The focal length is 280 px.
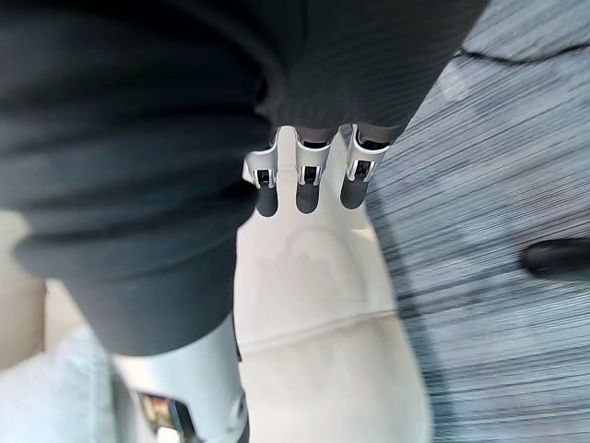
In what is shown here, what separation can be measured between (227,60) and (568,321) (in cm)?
61.8

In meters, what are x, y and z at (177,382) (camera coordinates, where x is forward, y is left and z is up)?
(0.076, 0.030, -0.041)

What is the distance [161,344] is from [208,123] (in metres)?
0.056

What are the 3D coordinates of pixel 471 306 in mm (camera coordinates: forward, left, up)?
(503, -330, -134)

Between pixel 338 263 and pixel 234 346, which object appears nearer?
pixel 234 346

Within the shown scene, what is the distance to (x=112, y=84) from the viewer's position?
1.58 inches

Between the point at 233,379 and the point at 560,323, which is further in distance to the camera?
the point at 560,323

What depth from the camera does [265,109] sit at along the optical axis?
0.064 metres

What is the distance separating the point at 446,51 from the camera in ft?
0.218

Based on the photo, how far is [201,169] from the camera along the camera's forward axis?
0.055 metres

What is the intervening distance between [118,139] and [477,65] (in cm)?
68.9

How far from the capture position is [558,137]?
456 millimetres

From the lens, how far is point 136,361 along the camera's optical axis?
72 millimetres

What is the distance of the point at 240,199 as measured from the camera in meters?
0.065

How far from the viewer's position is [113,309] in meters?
0.063

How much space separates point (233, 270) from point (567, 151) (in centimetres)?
61.6

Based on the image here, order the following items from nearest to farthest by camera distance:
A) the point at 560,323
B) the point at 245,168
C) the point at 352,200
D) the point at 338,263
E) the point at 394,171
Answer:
1. the point at 245,168
2. the point at 352,200
3. the point at 338,263
4. the point at 560,323
5. the point at 394,171

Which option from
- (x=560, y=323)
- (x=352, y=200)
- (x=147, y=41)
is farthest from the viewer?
(x=560, y=323)

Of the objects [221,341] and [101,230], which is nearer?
[101,230]

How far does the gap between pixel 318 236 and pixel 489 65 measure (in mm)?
502

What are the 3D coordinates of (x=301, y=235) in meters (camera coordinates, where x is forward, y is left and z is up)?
(0.311, -0.015, -0.004)

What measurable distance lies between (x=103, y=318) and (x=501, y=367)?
61.3 centimetres

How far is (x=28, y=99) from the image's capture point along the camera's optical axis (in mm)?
39
